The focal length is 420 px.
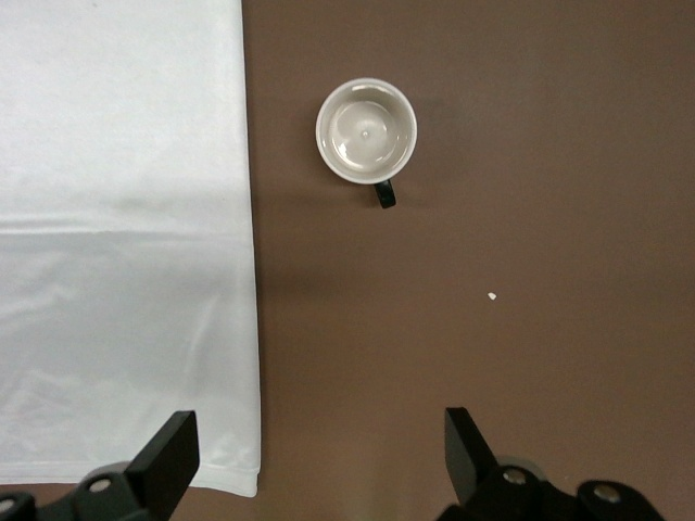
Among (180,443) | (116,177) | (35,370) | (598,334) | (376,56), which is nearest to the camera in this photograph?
(180,443)

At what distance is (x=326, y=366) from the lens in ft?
1.796

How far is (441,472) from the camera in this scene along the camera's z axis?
0.585 metres

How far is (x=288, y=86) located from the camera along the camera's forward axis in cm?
46.0

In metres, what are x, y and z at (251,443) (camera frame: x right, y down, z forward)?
(-0.137, 0.252, 0.581)

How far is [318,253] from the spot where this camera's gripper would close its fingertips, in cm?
35.3

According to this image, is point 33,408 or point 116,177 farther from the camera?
point 33,408

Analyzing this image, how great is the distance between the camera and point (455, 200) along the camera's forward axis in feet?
1.595

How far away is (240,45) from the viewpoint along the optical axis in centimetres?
45.0

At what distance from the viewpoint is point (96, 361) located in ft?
1.826

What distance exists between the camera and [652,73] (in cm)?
44.4

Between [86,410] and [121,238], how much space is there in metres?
0.260

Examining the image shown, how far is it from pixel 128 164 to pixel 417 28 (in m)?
0.358

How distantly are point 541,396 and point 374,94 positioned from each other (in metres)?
0.433

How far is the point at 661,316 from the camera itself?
515mm

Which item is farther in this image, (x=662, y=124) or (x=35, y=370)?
(x=35, y=370)

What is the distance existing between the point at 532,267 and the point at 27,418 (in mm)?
708

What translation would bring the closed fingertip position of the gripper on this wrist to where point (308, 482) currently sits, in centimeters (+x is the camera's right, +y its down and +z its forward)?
(-4.8, 25.5, 43.3)

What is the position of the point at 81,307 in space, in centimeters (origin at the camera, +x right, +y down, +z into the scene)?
(-34.5, 5.9, 53.7)

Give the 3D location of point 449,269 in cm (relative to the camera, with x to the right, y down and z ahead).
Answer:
(11.9, 0.9, 50.8)

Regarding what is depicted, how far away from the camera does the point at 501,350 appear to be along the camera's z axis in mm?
533

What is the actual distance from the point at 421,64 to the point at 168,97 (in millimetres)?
282

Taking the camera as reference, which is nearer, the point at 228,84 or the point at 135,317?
the point at 228,84

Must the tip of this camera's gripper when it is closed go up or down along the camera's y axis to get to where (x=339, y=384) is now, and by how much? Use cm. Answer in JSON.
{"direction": "down", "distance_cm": 10.2}

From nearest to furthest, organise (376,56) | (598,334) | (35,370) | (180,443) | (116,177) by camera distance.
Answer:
1. (180,443)
2. (376,56)
3. (116,177)
4. (598,334)
5. (35,370)

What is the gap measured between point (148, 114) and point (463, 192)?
1.211 feet

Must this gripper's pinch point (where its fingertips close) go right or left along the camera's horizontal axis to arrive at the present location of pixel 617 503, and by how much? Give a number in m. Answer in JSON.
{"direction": "right", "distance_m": 0.069}
